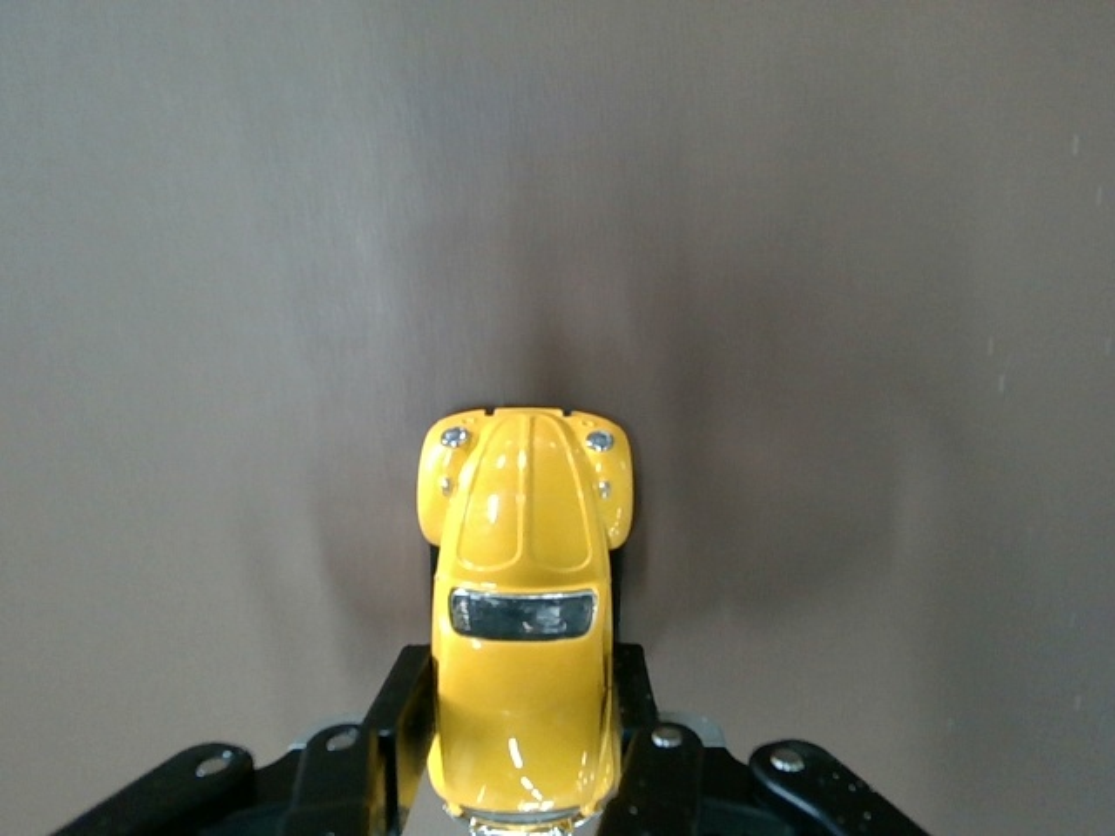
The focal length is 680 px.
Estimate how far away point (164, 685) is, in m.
0.165
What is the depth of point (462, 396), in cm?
15.3
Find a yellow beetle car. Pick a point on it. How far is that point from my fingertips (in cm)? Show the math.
Where the fingertips would meet: at (520, 680), depth ≈ 16.4 cm
Yellow beetle car: at (525, 488), depth ≈ 13.2 cm
Forward = object depth − fingertip depth = 13.2 − 16.4 = -3.2 cm
Right of the fingertips ≈ 0.3 cm
Down from the fingertips ≈ -5.0 cm
Total distance = √(forward² + right² + down²) = √((-3.2)² + 0.3² + (-5.0)²) = 5.9 cm
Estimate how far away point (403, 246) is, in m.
0.146
